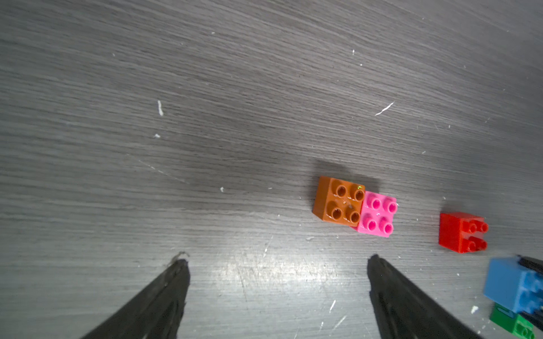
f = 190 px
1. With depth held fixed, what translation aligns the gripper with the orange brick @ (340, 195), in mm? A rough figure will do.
48 right and 3 up
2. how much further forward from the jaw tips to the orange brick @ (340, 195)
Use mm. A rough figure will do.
55
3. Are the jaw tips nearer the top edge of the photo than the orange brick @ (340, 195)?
no
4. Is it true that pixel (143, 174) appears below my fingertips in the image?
no
